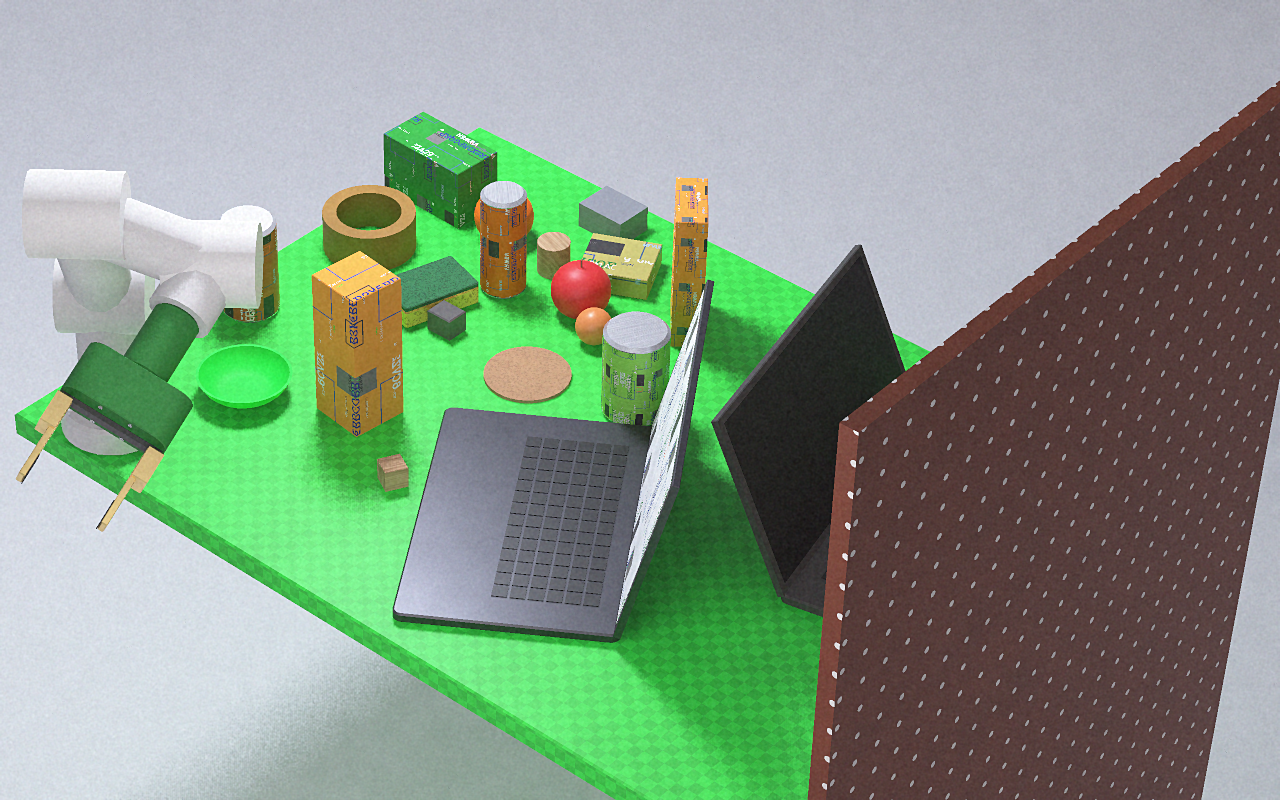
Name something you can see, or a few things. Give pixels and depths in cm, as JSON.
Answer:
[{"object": "sponge", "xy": [435, 289], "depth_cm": 382.1}, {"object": "ball", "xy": [591, 325], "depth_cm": 376.7}]

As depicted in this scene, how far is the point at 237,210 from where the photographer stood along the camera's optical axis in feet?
12.374

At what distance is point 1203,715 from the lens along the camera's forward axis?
376.2cm

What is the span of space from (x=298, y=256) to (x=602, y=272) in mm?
371

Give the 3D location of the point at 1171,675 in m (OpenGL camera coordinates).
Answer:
(0.574, -0.297, -3.623)

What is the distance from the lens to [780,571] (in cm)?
344.8

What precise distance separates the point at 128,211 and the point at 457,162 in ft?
2.197

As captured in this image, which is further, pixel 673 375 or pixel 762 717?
pixel 673 375

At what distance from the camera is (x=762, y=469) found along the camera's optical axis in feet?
11.239

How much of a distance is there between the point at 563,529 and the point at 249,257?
0.444 m

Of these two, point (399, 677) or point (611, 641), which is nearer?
point (611, 641)

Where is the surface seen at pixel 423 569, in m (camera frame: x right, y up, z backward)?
(-0.224, -0.175, -3.467)

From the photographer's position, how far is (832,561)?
2871mm

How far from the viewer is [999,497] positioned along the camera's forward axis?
3056mm

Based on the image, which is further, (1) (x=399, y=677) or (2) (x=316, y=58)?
(2) (x=316, y=58)

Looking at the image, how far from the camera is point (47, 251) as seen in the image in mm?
3324

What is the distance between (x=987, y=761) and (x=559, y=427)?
64.5cm

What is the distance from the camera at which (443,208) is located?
3966 mm
